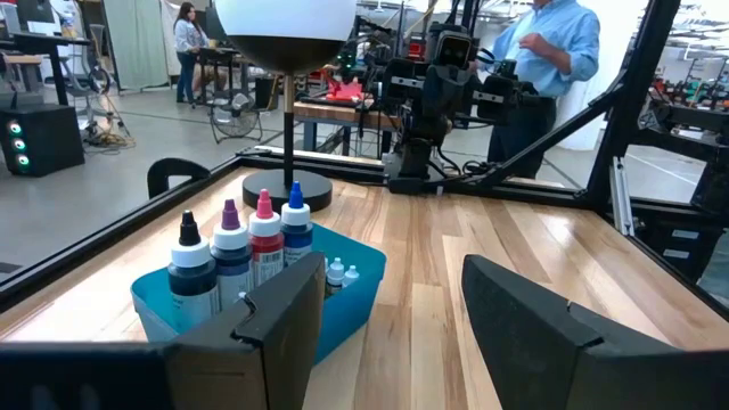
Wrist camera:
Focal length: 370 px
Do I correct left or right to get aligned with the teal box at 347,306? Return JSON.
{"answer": "left"}
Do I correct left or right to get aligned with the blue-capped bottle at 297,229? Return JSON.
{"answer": "left"}
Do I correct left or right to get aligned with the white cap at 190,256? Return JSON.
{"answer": "left"}
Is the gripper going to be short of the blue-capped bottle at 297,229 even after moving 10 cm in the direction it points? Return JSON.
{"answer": true}
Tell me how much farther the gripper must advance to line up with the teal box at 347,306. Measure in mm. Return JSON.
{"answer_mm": 169}
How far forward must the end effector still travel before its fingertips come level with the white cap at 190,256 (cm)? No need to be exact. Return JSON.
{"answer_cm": 15}
